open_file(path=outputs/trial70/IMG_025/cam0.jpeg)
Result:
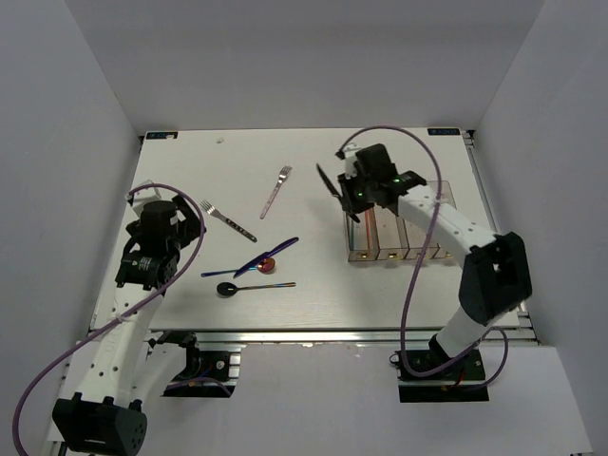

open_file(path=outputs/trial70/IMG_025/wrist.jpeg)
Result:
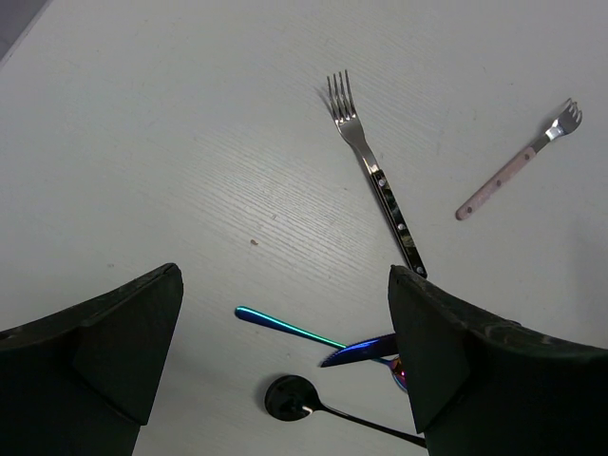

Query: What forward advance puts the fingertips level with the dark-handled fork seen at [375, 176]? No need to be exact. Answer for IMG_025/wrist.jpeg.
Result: Something like 19 cm.
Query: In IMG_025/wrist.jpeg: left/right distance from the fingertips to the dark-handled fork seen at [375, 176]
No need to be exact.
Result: Something like 8 cm right.
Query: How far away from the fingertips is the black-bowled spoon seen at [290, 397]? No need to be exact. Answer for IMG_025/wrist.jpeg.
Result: Something like 21 cm.
